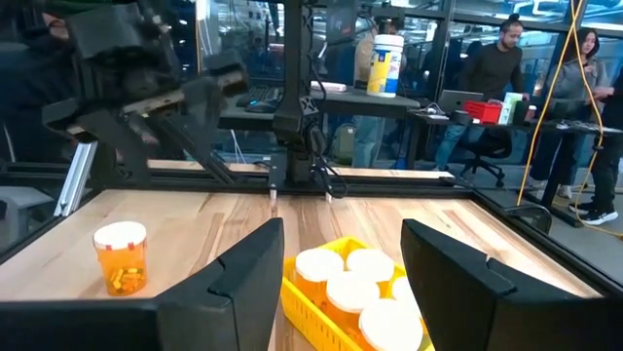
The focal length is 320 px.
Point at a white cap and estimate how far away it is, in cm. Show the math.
Pixel: (353, 292)
Edges: (327, 292), (379, 292)
Size in the image = 379 - 327 = 52 px
True size ~ 4.4 cm
Distance = focal length * true size / size in the image = 320 * 4.4 / 52 = 27.1 cm
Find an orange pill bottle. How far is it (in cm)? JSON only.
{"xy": [120, 243], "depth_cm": 31.1}
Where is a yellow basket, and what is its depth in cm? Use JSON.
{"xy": [323, 332], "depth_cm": 25.8}
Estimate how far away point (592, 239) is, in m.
2.256
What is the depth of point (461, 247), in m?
0.081
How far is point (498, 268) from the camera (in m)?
0.069
